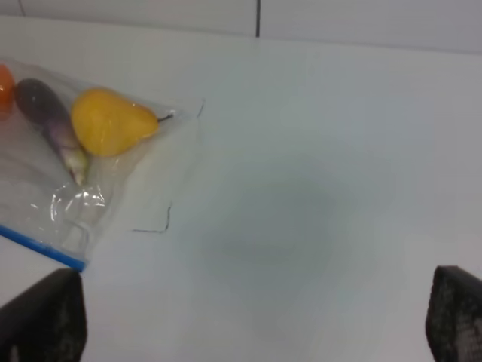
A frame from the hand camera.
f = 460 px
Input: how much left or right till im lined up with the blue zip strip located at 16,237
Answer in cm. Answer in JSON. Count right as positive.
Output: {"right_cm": -21.7}
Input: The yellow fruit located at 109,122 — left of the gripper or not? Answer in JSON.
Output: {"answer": true}
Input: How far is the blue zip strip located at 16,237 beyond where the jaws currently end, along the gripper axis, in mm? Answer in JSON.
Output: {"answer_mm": 309}
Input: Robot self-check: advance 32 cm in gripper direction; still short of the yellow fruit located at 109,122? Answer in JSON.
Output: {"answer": true}
